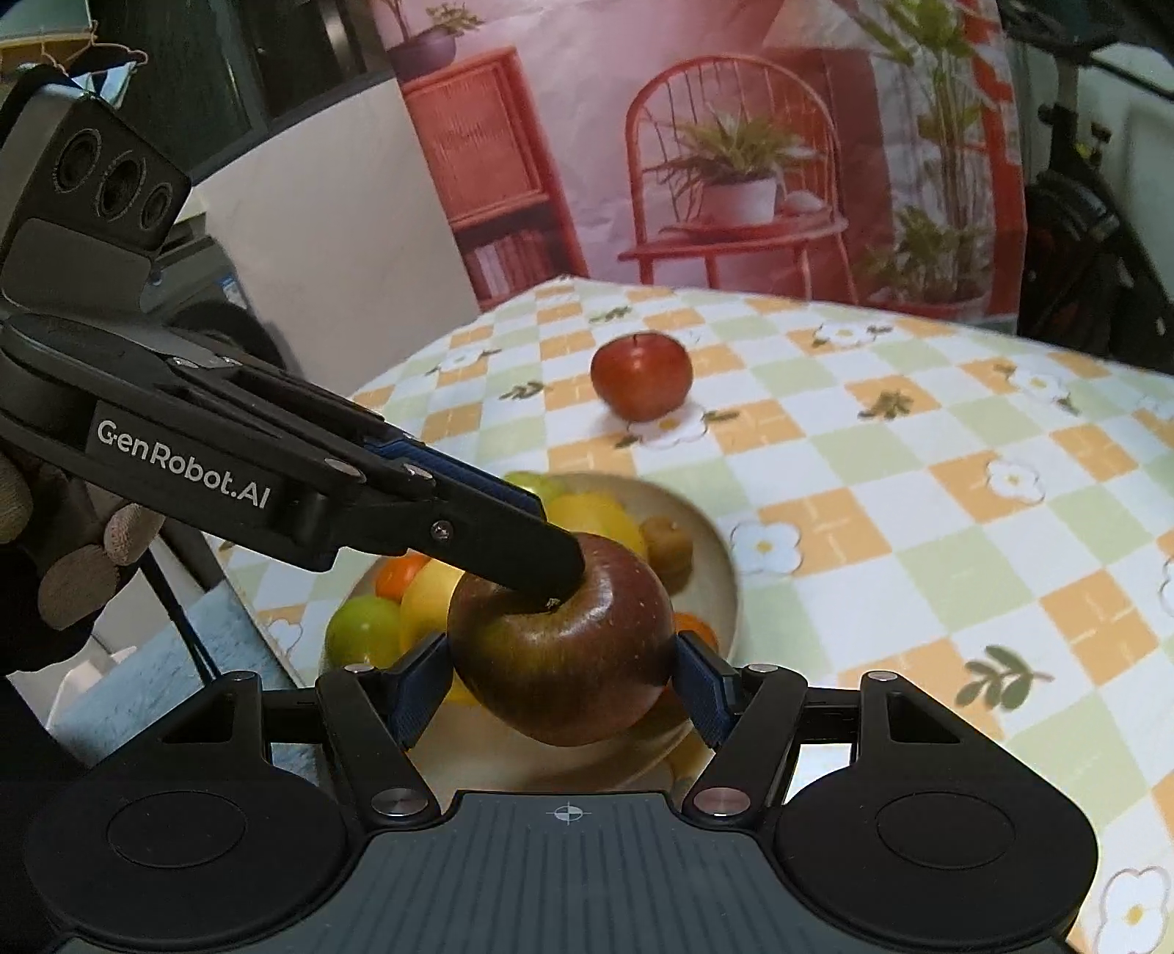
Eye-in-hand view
Fingers open to 0.088 meters. Is the bright red apple at pixel (642, 376) too wide for them? True or false? false
Judging by depth from the camera, is the bright red apple at pixel (642, 376) farther or closer than the dark red-brown apple at pixel (572, 674)? farther
in the picture, is the dark red-brown apple at pixel (572, 674) down or up relative to the bright red apple at pixel (642, 376)? down
